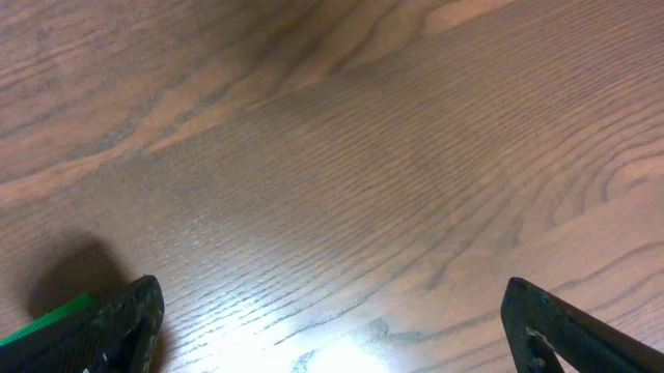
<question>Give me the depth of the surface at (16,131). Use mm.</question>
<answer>Approx. 225 millimetres.</answer>
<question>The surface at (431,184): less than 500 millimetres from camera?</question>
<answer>Yes.</answer>
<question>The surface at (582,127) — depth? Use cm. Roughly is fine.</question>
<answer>Approx. 27 centimetres.</answer>
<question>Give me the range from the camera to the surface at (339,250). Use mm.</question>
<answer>Approx. 251 millimetres.</answer>
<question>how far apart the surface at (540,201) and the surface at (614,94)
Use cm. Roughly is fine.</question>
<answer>Approx. 11 centimetres.</answer>
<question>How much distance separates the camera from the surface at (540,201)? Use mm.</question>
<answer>Approx. 268 millimetres.</answer>
